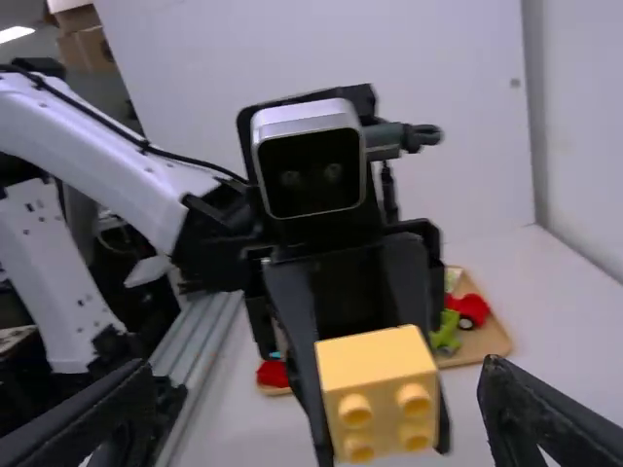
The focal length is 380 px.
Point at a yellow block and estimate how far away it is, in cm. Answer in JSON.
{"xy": [380, 389], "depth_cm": 10.2}
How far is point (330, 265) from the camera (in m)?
0.177
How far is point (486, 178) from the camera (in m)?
0.814
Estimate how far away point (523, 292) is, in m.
0.632
